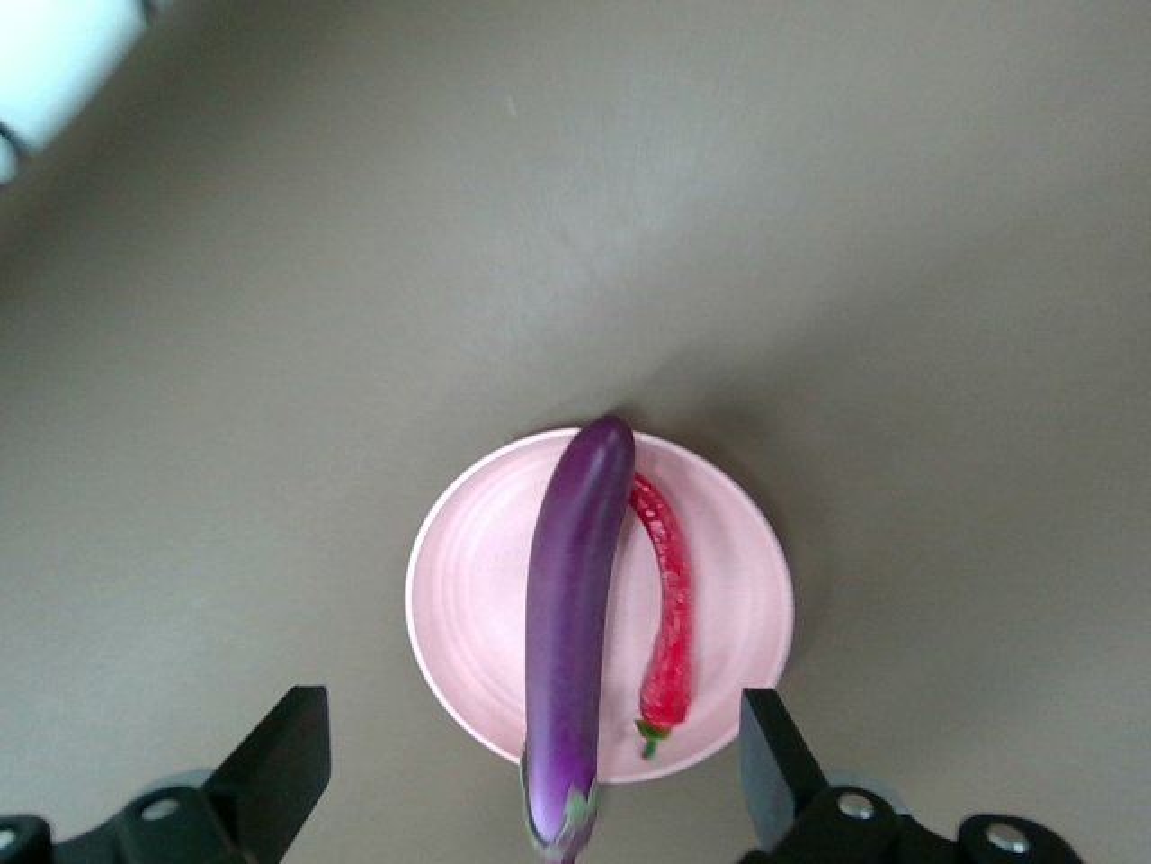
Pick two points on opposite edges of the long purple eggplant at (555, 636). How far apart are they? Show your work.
Real size ≈ 3.6 cm
Edges: (526, 633), (603, 641)
Size in the image = √((603 − 526)² + (641 − 633)²) = 77 px
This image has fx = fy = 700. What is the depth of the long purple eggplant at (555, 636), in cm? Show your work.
Distance from the camera = focal length × real size / size in the image = 700 × 3.6 / 77 = 32.7 cm
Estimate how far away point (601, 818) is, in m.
0.411
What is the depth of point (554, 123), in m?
0.331
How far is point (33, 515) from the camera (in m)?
0.401
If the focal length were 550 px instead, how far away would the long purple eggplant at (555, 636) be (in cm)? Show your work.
Distance from the camera = focal length × real size / size in the image = 550 × 3.6 / 77 = 25.7 cm
